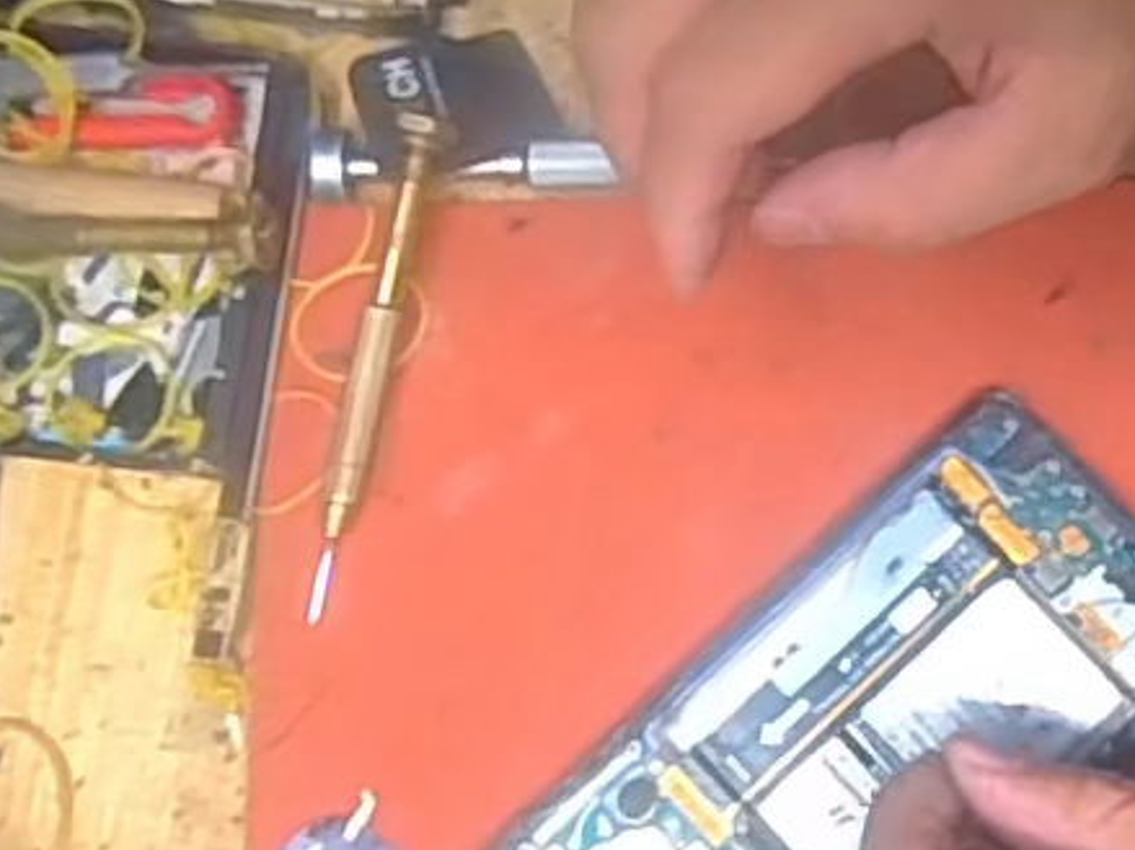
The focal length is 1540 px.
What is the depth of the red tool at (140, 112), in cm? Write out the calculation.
Edge pixels: (58, 137), (244, 137)
True span across the line of sight ≈ 4.2 cm
Apparent span = 244 − 58 = 186 px
Distance from the camera = focal length × true span / apparent span = 1540 × 4.2 / 186 = 34.8 cm
